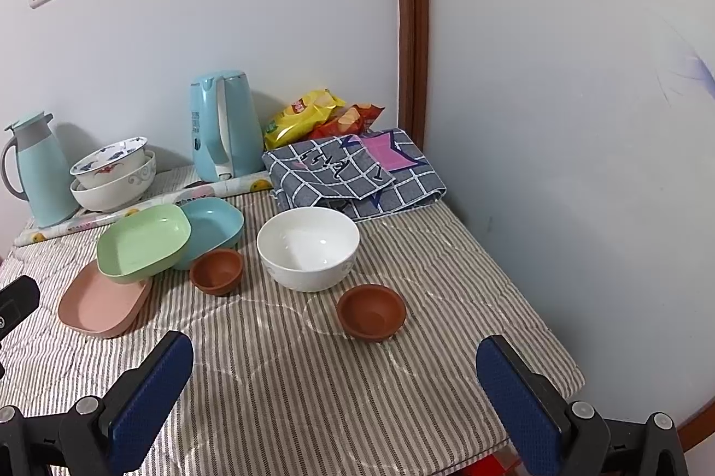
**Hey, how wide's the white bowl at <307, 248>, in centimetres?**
Approximately 11.7 centimetres.

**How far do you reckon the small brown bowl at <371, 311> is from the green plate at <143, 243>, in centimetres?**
It's about 33.5 centimetres.

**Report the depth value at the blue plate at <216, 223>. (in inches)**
About 20.1 inches from the camera.

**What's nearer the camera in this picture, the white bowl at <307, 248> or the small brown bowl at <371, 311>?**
The small brown bowl.

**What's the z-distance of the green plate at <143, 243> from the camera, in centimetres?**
Its depth is about 43.6 centimetres.

